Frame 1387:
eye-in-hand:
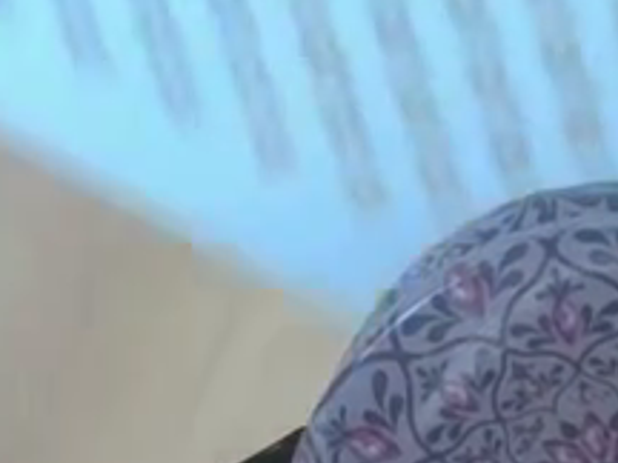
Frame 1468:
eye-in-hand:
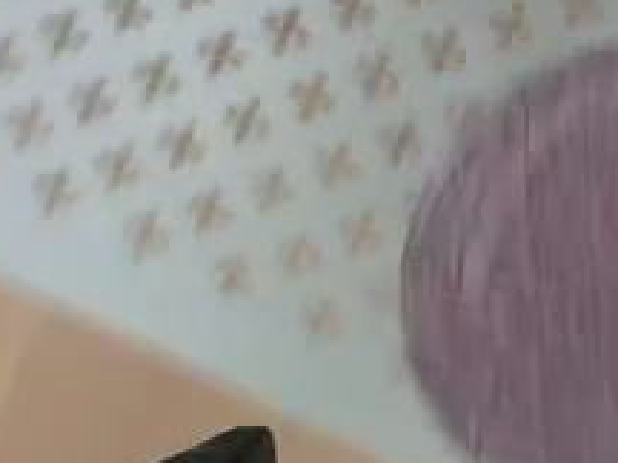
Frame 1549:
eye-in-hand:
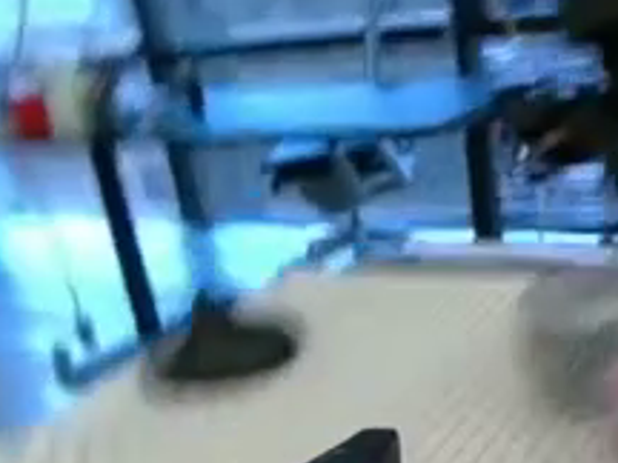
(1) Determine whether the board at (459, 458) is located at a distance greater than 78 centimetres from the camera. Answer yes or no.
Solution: No
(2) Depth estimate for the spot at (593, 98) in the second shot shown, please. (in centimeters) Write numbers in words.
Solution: Eleven centimetres
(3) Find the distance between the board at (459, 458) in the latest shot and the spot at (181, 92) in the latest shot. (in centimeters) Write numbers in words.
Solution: Two hundred ninety-eight centimetres
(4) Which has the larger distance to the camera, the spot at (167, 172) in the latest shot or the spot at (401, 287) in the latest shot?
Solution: The spot at (167, 172) in the latest shot
